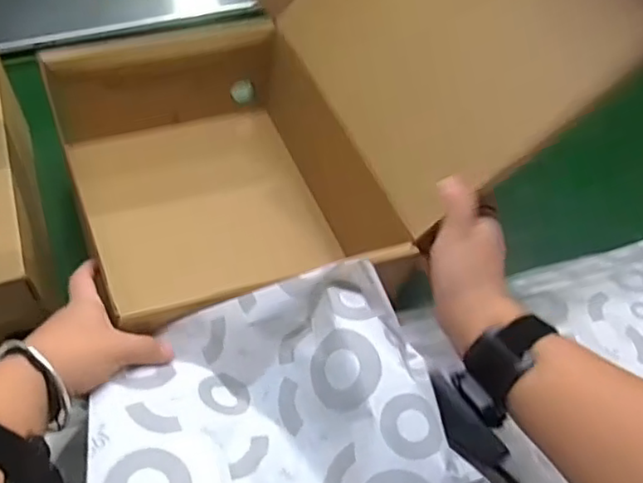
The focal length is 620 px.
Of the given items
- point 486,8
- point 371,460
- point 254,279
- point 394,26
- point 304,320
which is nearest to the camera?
point 371,460

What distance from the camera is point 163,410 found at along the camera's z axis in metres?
0.37

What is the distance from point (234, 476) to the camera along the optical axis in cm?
35.7

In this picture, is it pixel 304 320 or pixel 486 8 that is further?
pixel 486 8

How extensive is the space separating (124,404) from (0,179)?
0.802 ft

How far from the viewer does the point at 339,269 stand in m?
0.40

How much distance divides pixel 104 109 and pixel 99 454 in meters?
0.36

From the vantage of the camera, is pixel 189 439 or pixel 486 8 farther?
pixel 486 8

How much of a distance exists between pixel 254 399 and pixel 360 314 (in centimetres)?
9.0

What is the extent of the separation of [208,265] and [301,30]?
0.754 feet

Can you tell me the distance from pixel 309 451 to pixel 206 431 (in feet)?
0.21

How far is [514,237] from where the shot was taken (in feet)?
2.84

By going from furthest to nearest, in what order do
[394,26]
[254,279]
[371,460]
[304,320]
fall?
[254,279]
[394,26]
[304,320]
[371,460]

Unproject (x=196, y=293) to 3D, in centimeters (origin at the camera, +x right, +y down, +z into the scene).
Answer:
(-11.7, 4.8, 56.2)

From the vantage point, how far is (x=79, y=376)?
36.6 centimetres

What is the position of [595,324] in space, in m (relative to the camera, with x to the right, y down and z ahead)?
(0.220, 0.068, 0.525)

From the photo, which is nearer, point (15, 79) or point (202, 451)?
point (202, 451)

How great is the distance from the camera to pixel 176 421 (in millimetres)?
368

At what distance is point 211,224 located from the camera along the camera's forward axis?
59.3 cm

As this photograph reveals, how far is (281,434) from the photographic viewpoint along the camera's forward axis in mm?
384

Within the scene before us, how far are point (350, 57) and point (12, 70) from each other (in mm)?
356

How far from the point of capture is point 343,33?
1.761ft

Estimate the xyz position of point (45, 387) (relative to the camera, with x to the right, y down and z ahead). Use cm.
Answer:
(-15.7, 8.3, 34.0)
